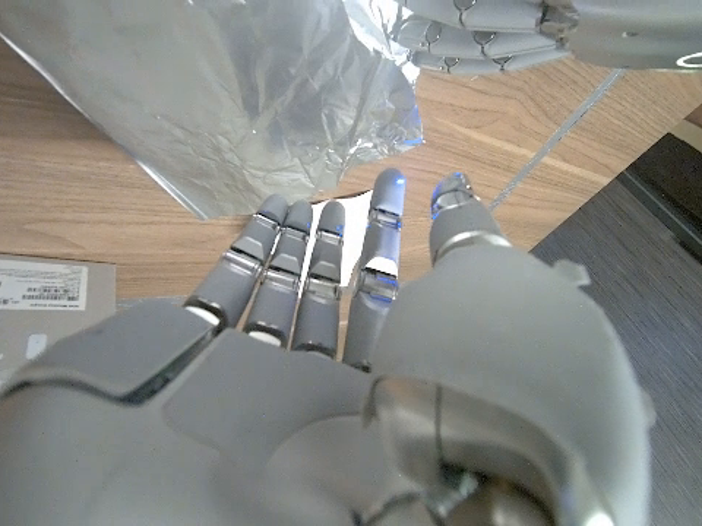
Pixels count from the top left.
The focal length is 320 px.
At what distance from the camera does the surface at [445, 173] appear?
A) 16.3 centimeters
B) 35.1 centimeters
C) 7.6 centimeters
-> B)
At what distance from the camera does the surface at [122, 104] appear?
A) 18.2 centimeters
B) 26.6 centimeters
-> A)
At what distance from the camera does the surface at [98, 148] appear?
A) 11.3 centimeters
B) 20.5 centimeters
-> B)
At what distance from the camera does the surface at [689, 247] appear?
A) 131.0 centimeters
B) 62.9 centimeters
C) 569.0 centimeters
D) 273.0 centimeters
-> A)
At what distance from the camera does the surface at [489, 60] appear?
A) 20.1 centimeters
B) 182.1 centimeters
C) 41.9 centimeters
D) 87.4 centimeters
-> A)
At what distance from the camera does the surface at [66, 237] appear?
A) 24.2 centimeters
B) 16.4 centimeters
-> A)
